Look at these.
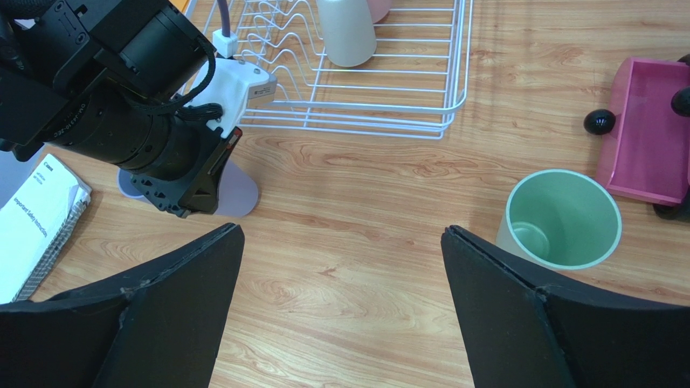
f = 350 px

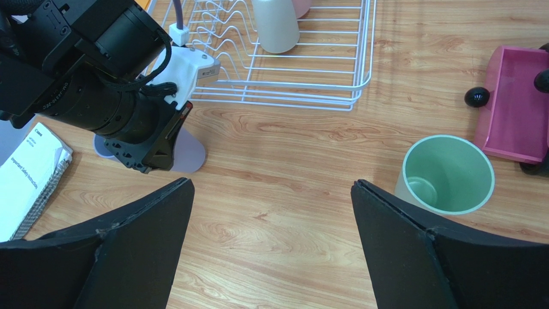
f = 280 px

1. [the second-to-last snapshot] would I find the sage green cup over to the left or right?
right
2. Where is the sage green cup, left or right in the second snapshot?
right
